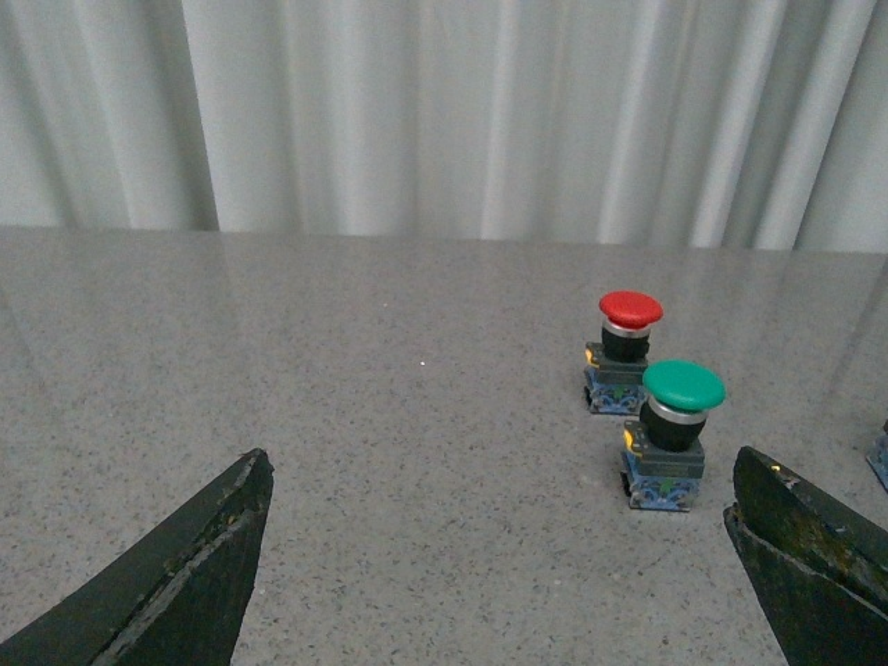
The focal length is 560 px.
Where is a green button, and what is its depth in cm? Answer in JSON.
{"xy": [683, 385], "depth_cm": 26.0}
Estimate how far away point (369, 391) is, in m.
0.387
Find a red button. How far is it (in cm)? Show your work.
Pixel: (636, 311)
Endpoints: (602, 310), (662, 310)
Apparent span = 662 − 602 = 60 px
True span ≈ 3.5 cm
Depth = focal length × true span / apparent span = 560 × 3.5 / 60 = 32.7 cm
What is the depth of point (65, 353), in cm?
42.4
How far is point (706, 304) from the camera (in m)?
0.528
